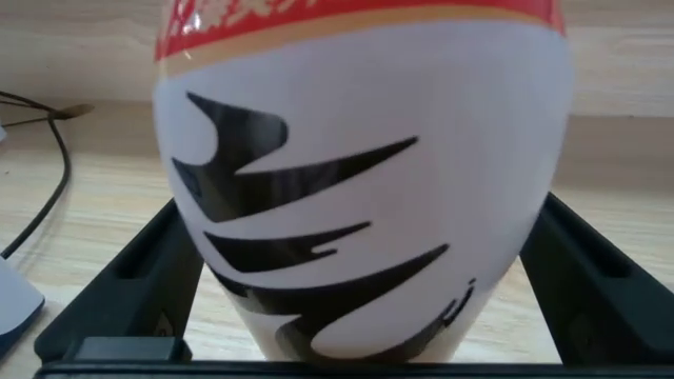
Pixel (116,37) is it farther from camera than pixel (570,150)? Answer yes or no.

Yes.

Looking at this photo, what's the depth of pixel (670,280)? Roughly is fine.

About 195 millimeters.

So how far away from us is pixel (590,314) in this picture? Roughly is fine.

About 75 millimeters.

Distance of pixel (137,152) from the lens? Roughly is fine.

About 354 millimeters.

